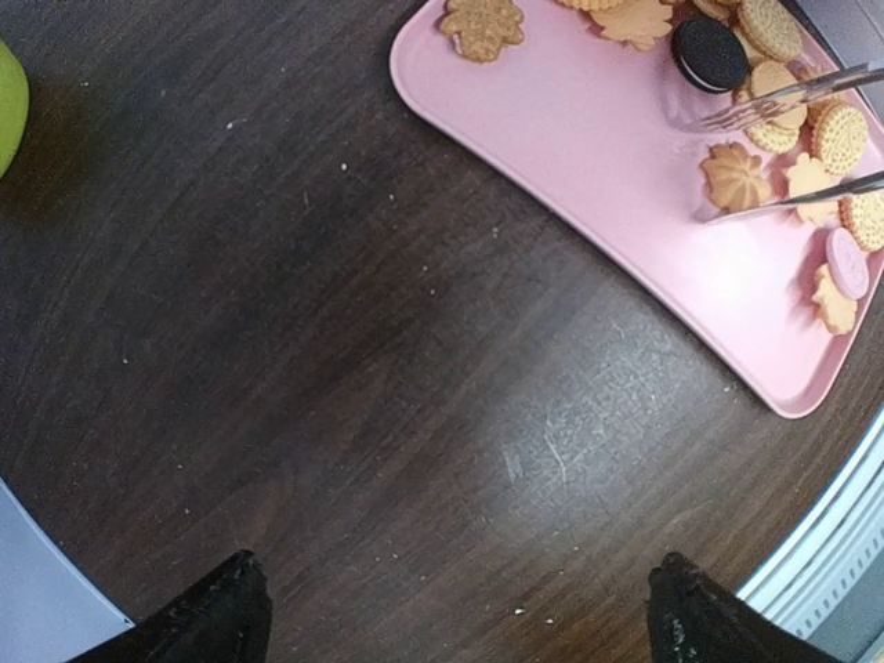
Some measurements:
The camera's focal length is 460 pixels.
> On which side should I place a label so it sits over the pink round, right or left?
right
> Which side of the gripper, from the camera's view, would an incorrect description put the pink round on, right or left?
left
